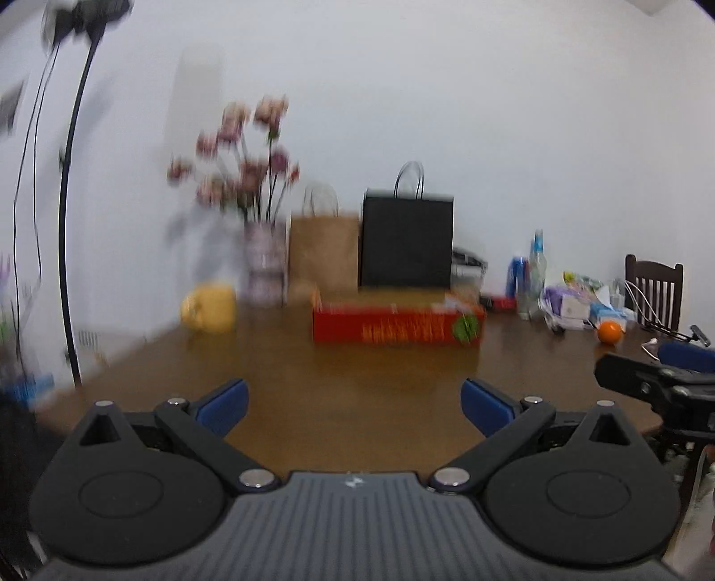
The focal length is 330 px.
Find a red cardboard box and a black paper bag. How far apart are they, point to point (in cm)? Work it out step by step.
Red cardboard box: at (450, 321), depth ≈ 60.2 cm
Black paper bag: at (405, 241), depth ≈ 91.1 cm
Offset in the image plane ≈ 20.5 cm
Depth offset = 91.1 − 60.2 = 30.9 cm
Distance = √(offset in the image plane² + depth offset²) = √(20.5² + 30.9²) = 37.1 cm
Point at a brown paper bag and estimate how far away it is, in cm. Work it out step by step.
Location: (324, 241)
Edge pixels: (289, 243), (358, 246)
Size in the image = √((358 − 289)² + (246 − 243)²) = 69 px
Physical size ≈ 20.9 cm
Distance = focal length × physical size ÷ size in the image = 330 × 20.9 ÷ 69 = 100.0 cm
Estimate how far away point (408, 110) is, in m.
0.94
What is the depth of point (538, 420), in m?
0.08
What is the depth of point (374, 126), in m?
0.95
